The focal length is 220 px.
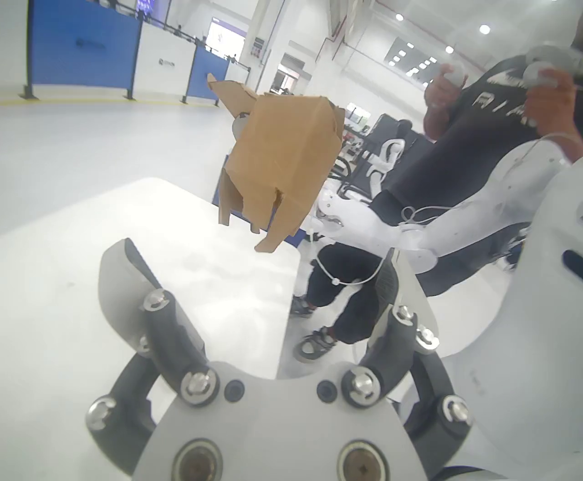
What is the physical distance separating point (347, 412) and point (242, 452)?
2.7cm

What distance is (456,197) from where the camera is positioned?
593mm

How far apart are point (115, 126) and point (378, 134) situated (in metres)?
3.57

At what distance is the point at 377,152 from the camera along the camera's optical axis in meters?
3.06

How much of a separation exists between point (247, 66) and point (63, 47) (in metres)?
4.08

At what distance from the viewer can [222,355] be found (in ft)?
1.31

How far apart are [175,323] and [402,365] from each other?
73 millimetres

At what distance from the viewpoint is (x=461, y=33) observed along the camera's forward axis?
4286 millimetres

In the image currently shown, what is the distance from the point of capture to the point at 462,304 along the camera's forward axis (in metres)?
2.86

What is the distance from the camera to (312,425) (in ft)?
0.17

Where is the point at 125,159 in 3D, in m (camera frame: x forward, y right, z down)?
(2.033, -1.518, -0.775)

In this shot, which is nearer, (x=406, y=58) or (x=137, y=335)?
(x=137, y=335)

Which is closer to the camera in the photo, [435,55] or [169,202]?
[169,202]

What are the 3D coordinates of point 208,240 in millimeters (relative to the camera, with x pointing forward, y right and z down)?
(630, -216, 0)

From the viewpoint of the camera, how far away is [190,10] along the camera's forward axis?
14.719 ft

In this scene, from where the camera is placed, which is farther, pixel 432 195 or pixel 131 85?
pixel 131 85

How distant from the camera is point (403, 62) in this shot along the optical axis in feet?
18.47
